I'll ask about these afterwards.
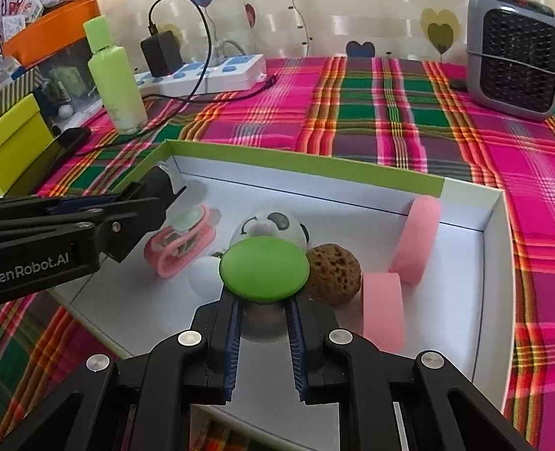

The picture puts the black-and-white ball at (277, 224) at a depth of 16.5cm.
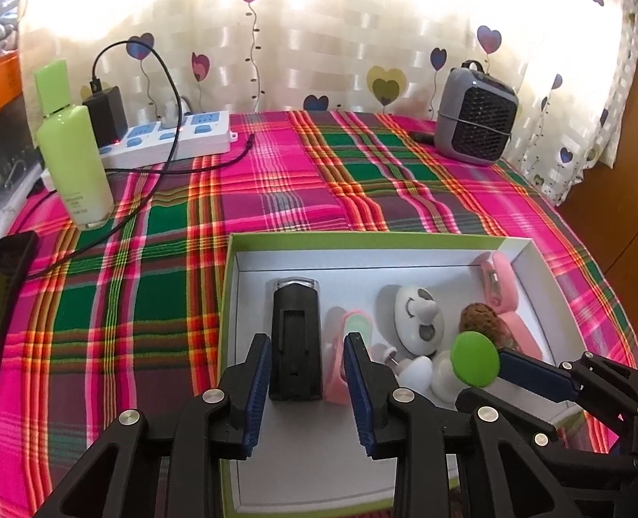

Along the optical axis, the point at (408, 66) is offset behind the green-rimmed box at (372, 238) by 21.9cm.
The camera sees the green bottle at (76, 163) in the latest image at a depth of 15.2cm.
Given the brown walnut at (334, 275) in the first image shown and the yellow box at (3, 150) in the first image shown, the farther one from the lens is the yellow box.
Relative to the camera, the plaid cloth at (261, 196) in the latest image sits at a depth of 23.7cm.
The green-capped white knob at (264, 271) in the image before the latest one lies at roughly 10.8cm from the camera.
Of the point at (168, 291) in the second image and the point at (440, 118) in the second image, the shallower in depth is the point at (168, 291) in the second image.
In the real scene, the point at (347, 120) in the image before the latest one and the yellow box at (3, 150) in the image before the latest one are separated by 47.5cm, point to point.
